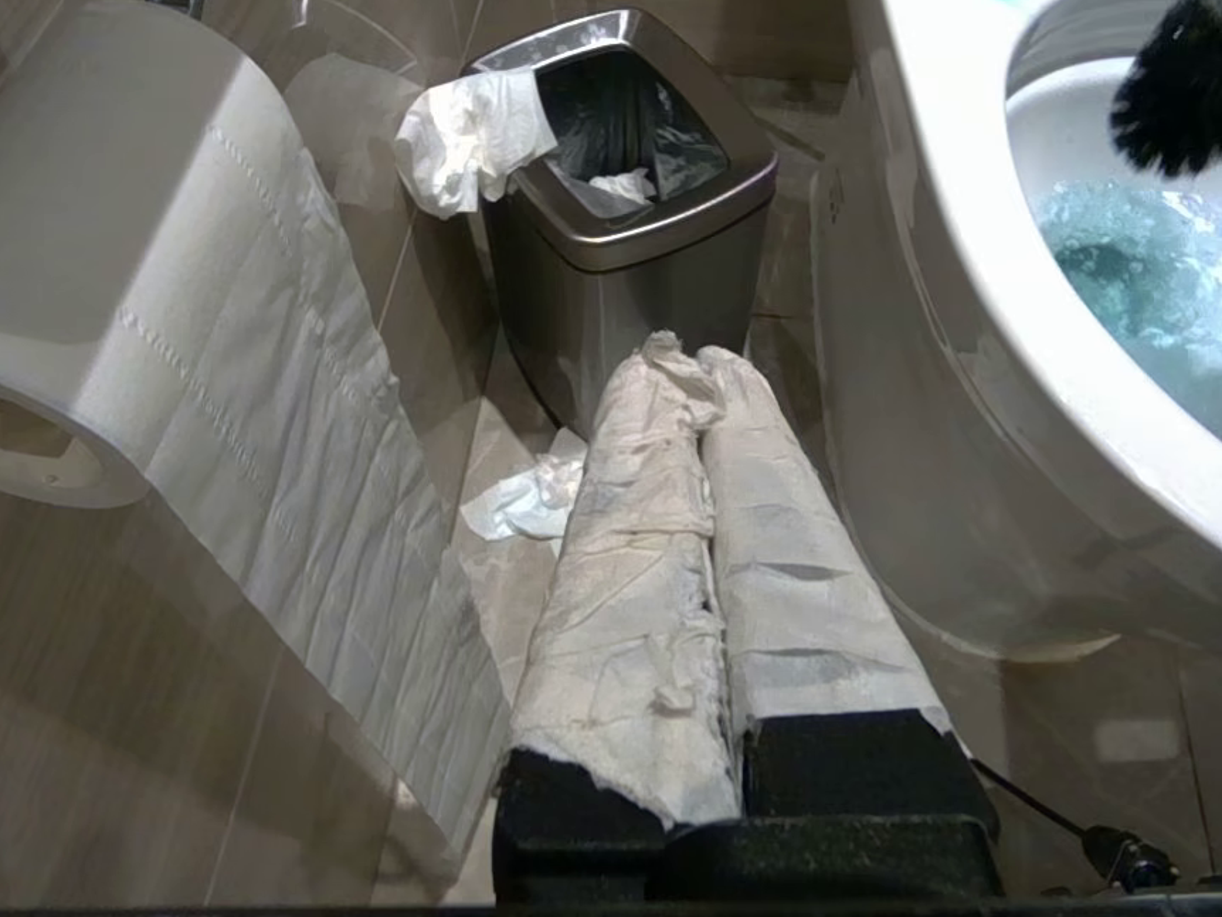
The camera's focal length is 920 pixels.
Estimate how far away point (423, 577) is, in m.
0.409
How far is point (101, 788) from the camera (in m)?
0.377
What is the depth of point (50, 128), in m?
0.211
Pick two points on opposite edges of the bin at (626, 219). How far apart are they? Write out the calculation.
Actual span ~ 22.5 cm
Edges: (489, 243), (771, 195)
Span in the image = sqrt((771 - 489)**2 + (243 - 195)**2) = 286 px
